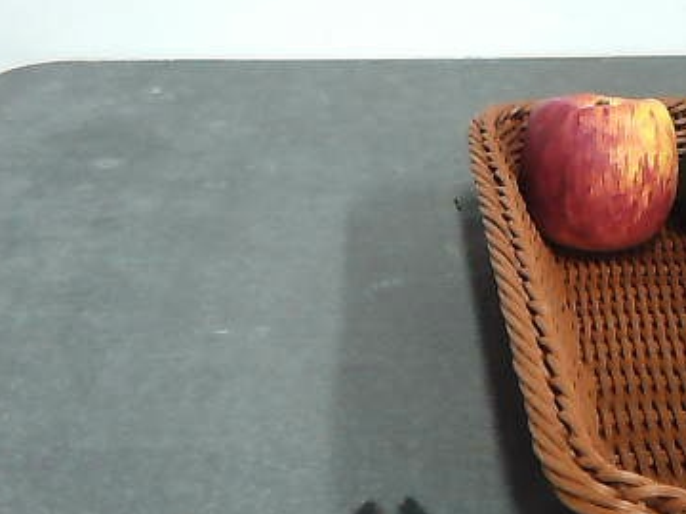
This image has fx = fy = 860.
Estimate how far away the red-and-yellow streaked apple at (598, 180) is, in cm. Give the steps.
Real span ≈ 6.7 cm
Endpoints: (598, 96), (598, 250)
Apparent span = 250 − 96 = 154 px
Depth = focal length × real span ÷ apparent span = 860 × 6.7 ÷ 154 = 37.4 cm
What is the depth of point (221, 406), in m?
0.329
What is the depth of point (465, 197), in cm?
48.7
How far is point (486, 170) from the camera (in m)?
0.369
